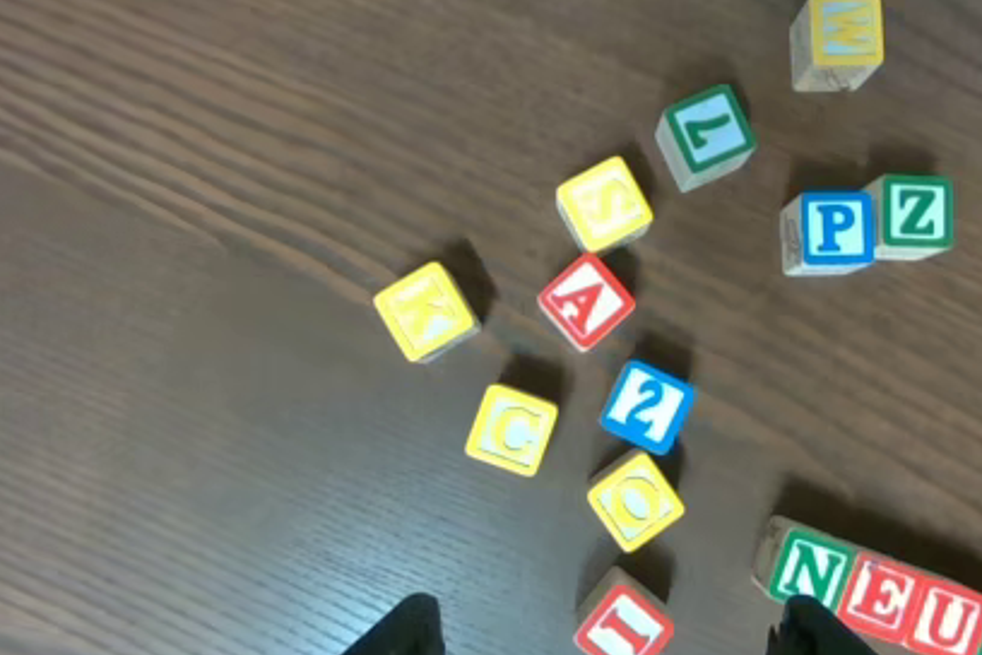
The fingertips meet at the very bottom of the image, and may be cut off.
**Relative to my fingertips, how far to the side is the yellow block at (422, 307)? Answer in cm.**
left: 7.1 cm

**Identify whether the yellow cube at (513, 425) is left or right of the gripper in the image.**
left

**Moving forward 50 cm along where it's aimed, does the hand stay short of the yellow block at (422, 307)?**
no

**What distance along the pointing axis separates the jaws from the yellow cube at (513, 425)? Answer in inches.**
7.8 in

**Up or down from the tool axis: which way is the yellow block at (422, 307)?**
down

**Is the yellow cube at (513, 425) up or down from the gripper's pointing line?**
down

